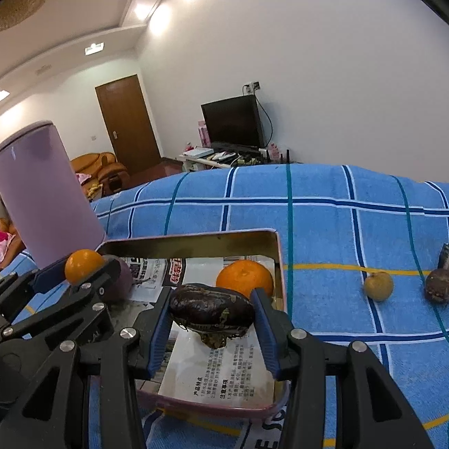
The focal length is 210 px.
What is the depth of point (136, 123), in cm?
355.0
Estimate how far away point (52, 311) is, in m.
0.086
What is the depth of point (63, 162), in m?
0.232
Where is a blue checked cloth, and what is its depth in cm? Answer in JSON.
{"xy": [347, 220], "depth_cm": 20.1}
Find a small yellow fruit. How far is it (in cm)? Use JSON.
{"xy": [378, 284], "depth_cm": 13.5}
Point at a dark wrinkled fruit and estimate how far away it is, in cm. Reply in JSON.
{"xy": [219, 314], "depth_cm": 9.3}
